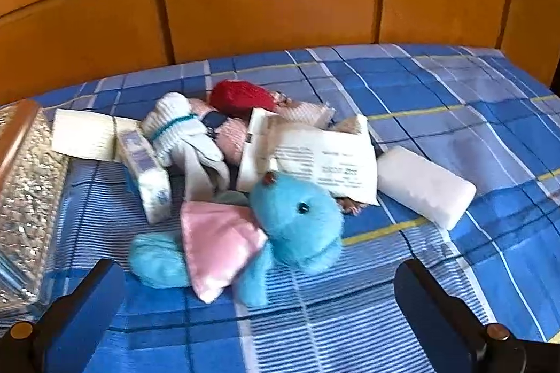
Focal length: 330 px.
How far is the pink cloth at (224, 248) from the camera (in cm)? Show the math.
Real size ≈ 5.7 cm
Edge pixels: (222, 203), (226, 286)
Apparent size = √((226 - 222)² + (286 - 203)²) = 83 px
Depth = focal length · real size / apparent size = 330 · 5.7 / 83 = 22.7 cm
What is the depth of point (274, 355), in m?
0.178
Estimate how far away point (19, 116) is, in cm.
22.0
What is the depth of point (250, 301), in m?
0.202
